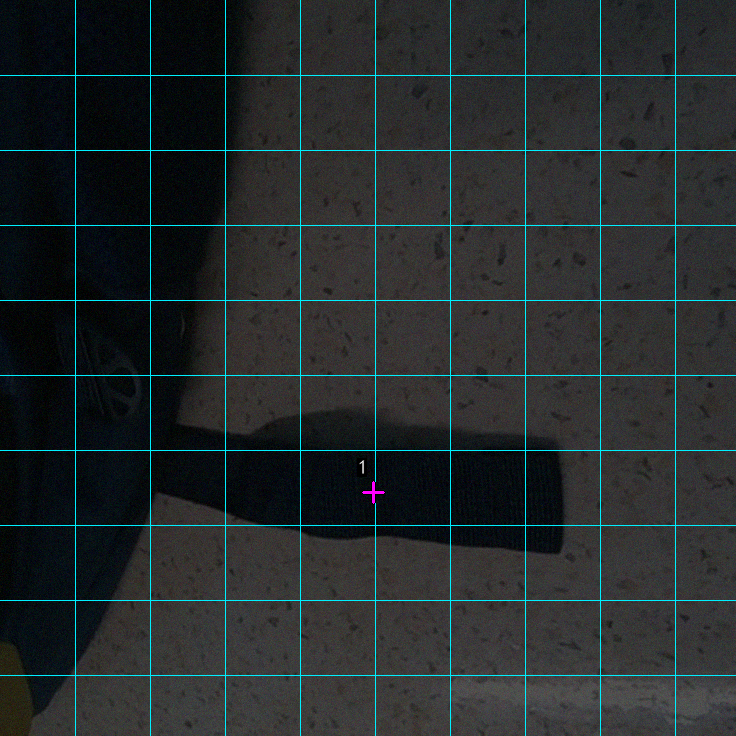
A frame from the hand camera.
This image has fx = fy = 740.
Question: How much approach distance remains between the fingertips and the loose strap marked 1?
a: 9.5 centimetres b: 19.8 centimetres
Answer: a

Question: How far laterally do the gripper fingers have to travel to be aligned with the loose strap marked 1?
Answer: left 0.2 centimetres

